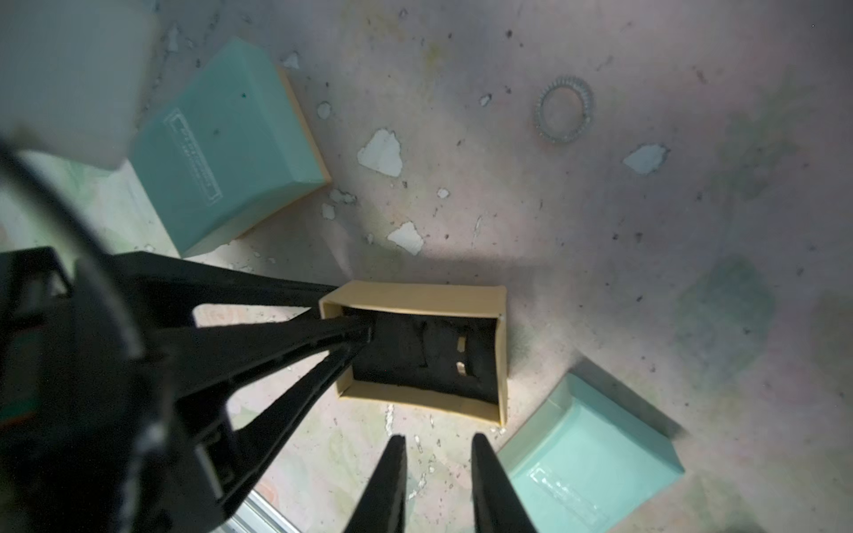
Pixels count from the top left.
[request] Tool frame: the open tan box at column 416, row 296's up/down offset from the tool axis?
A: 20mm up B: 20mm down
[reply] A
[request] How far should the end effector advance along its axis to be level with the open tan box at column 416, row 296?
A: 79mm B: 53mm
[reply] B
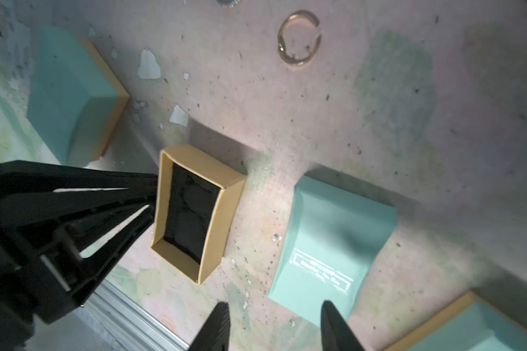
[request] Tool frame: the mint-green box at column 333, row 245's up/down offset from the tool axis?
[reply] 7mm up
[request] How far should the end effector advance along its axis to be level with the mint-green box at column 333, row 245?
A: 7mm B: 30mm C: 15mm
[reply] B
